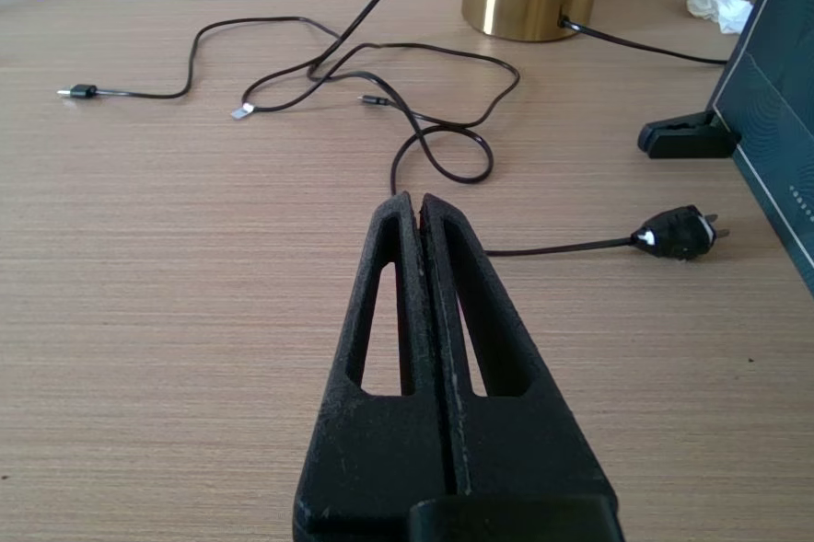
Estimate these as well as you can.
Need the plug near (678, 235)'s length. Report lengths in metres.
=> About 0.048 metres
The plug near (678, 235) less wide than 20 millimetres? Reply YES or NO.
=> NO
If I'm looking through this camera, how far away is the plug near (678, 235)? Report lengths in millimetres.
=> About 353 millimetres
